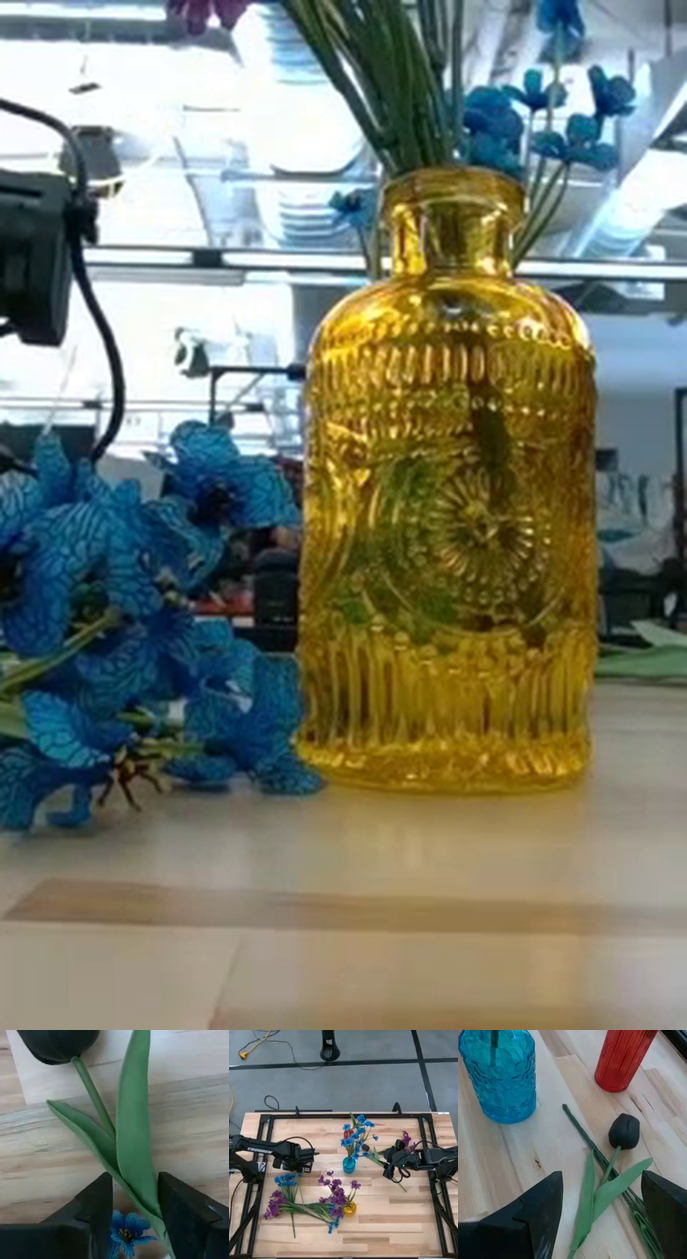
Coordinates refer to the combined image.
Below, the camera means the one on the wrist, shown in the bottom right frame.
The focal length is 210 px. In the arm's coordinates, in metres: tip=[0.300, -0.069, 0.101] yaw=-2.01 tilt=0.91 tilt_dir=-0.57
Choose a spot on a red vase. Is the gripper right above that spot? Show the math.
Red vase: at (622, 1058)
Spot straight below the gripper: (577, 1220)
Error right in the picture ~ 0.043 m
Error up in the picture ~ 0.174 m
Picture right, in the arm's axes = (cos(yaw), sin(yaw)) = (cos(-2.01), sin(-2.01)) = (-0.425, -0.905)
Picture up, in the arm's axes = (-sin(yaw), cos(yaw)) = (0.905, -0.425)
Move = error right * picture right + error up * picture up = 0.043 * (-0.425, -0.905) + 0.174 * (0.905, -0.425) = (0.139, -0.113) m
Goal = tip + move = (0.300, -0.069) + (0.139, -0.113) = (0.439, -0.182) m
Distance to move = sqrt(0.139**2 + (-0.113)**2) = 0.179 m
Lined up (within 0.02 m)? 0.179 >= 0.02, so no
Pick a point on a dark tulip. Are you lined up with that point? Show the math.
Dark tulip: at (624, 1132)
Spot straight below the gripper: (577, 1220)
Error right in the picture ~ 0.046 m
Error up in the picture ~ 0.088 m
Picture right, in the arm's axes = (cos(yaw), sin(yaw)) = (cos(-2.01), sin(-2.01)) = (-0.425, -0.905)
Picture up, in the arm's axes = (-sin(yaw), cos(yaw)) = (0.905, -0.425)
Move = error right * picture right + error up * picture up = 0.046 * (-0.425, -0.905) + 0.088 * (0.905, -0.425) = (0.060, -0.079) m
Goal = tip + move = (0.300, -0.069) + (0.060, -0.079) = (0.360, -0.148) m
Distance to move = sqrt(0.060**2 + (-0.079)**2) = 0.099 m
Lined up (within 0.02 m)? 0.099 >= 0.02, so no
